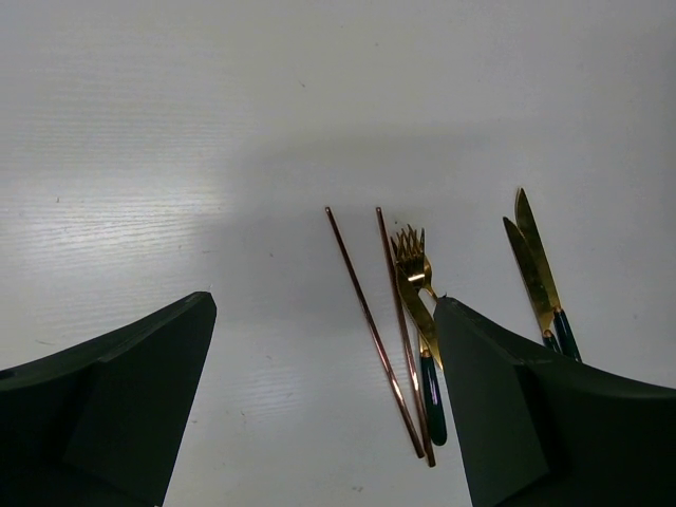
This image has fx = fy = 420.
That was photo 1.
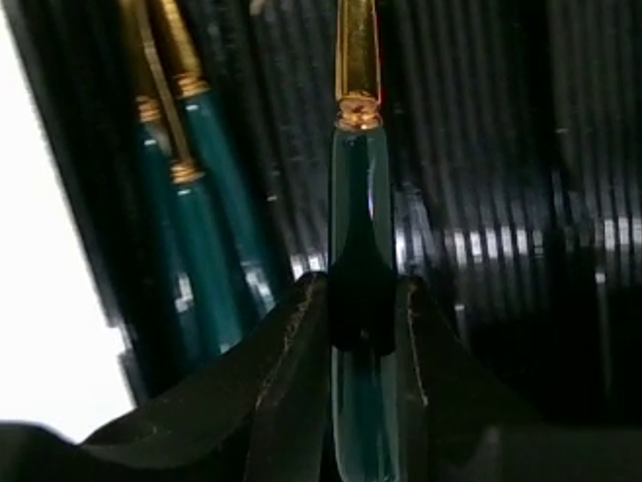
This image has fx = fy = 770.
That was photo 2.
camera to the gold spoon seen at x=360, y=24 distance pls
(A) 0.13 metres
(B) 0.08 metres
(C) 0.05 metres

(A) 0.13 metres

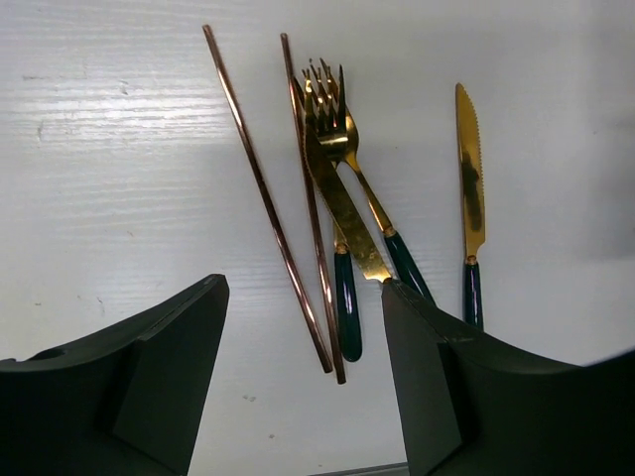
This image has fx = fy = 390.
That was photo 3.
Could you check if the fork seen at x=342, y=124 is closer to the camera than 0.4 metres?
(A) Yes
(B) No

(A) Yes

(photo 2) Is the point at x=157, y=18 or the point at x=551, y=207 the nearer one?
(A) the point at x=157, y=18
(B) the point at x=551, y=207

(A) the point at x=157, y=18

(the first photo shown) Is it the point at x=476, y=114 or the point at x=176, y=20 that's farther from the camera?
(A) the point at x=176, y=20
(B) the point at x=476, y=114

(B) the point at x=476, y=114

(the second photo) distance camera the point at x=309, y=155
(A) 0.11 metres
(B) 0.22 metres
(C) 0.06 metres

(B) 0.22 metres

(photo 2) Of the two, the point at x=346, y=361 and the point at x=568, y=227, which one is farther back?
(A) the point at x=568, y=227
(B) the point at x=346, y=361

(A) the point at x=568, y=227

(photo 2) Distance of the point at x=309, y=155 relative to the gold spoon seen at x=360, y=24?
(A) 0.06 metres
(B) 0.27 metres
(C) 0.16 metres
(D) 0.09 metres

(D) 0.09 metres

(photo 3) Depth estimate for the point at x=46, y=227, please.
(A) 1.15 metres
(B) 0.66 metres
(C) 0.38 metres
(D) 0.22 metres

(D) 0.22 metres

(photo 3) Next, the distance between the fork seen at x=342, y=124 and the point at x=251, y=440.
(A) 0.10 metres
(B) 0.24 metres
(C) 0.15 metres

(B) 0.24 metres

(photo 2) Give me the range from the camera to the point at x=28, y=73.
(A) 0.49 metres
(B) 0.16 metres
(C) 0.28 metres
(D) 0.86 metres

(B) 0.16 metres

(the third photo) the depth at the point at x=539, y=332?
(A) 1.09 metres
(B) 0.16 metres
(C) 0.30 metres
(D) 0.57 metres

(C) 0.30 metres

